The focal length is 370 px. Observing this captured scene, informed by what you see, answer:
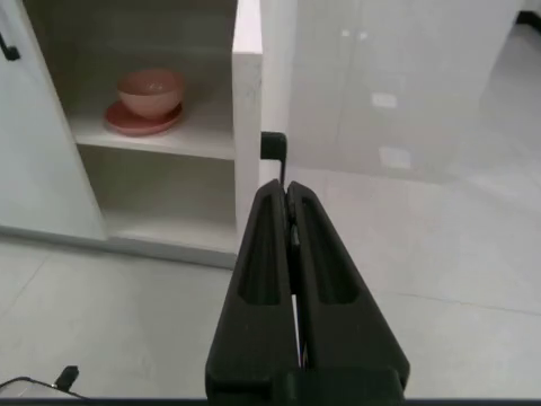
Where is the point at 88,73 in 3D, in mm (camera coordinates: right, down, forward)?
(-468, -333, 940)

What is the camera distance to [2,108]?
2.329 ft

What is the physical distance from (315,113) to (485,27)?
0.52 meters

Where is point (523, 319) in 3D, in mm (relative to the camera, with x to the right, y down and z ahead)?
(622, 287, 913)

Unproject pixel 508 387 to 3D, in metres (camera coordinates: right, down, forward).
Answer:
(0.512, 0.396, 0.797)

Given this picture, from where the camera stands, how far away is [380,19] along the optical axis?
3.334 feet

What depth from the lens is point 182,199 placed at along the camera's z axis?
3.312 ft

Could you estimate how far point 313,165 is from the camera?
1374 mm

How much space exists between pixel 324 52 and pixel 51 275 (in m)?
0.99

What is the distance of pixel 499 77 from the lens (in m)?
1.74

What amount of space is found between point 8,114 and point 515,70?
2068 millimetres

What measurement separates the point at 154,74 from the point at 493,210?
1.07 meters

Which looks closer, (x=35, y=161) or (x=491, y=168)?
(x=35, y=161)

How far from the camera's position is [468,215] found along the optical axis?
1.15m

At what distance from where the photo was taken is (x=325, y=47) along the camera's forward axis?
108.1cm

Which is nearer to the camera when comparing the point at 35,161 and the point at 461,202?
the point at 35,161

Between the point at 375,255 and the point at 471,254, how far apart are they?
272mm

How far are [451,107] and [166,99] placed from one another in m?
0.90

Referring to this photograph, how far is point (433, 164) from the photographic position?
4.368ft

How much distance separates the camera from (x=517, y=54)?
1909 mm
